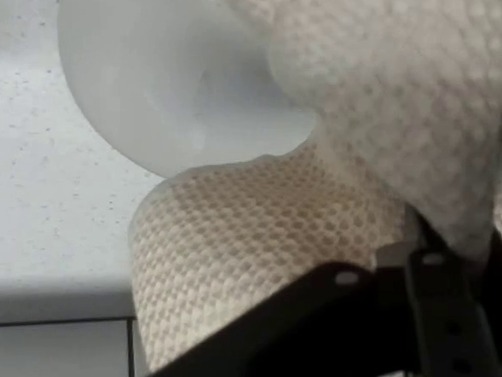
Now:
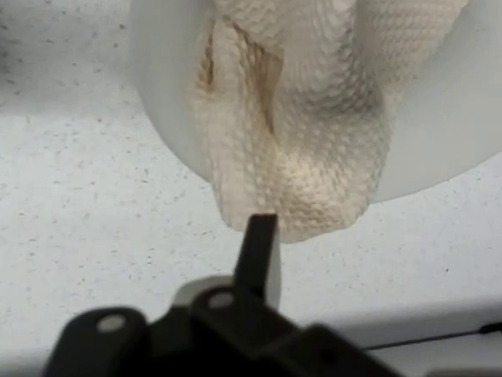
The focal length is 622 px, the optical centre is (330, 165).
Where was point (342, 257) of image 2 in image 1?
hidden
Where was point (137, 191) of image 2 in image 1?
[93, 141]
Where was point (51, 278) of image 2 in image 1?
[16, 215]
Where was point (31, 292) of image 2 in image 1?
out of view
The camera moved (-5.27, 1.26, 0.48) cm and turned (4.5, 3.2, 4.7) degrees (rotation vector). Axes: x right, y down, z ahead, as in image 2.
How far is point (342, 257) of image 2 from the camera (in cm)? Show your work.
Same point in image 1: hidden, so can't triangulate
Depth by eye ≈ 50.5 cm
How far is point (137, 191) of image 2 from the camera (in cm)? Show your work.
Same point in image 1: (93, 141)
Lens distortion: small
Corrected for the turn = (93, 141) rotated by (-4.5, -3.2, -4.7) degrees = (53, 211)
Parallax in x = 53 - 137 = -84 px
Pixels from centre = 53 - 330 = -277 px
Depth = (focal length · move right - pixels from centre · move ahead) / parallax = (622 · (-5.27) - (-277) · 0.48) / (-84) = (-3277.94 - (-132.96)) / (-84) = -3144.98 / (-84) = 37.4 cm
